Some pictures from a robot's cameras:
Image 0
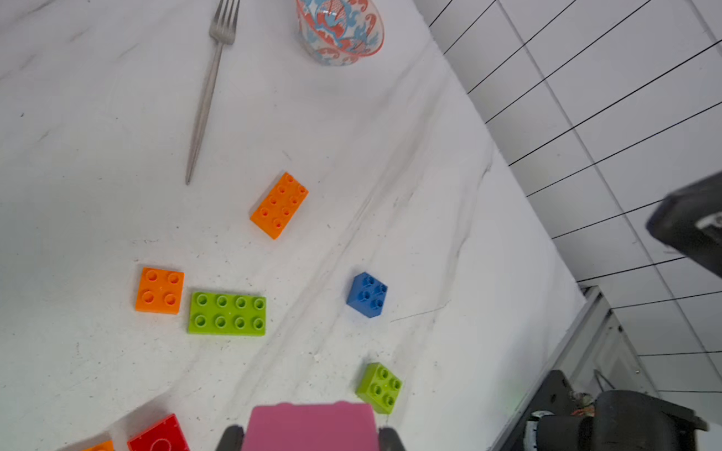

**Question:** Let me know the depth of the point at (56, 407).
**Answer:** The depth is 22.2 cm.

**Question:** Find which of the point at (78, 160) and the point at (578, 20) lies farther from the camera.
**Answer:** The point at (578, 20) lies farther out.

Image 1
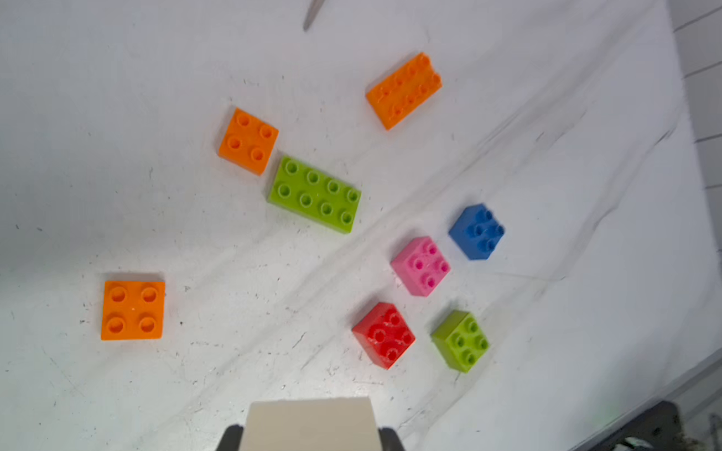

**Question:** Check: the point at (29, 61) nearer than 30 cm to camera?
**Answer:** yes

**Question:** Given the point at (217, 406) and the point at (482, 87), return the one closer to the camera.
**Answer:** The point at (217, 406) is closest.

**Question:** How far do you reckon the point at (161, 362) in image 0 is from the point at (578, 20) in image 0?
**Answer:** ~64.8 cm

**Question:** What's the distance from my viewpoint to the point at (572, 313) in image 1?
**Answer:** Its depth is about 37.7 cm.

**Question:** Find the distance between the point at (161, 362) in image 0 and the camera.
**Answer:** Estimated at 26.6 cm.

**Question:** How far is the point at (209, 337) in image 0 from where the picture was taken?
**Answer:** Somewhere near 29.2 cm.

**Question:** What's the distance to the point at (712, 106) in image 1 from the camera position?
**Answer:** About 52.9 cm from the camera.

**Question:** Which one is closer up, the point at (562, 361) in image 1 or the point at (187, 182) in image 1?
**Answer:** It's the point at (187, 182) in image 1.

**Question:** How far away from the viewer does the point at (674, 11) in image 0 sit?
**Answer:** The point at (674, 11) in image 0 sits about 50.0 cm away.

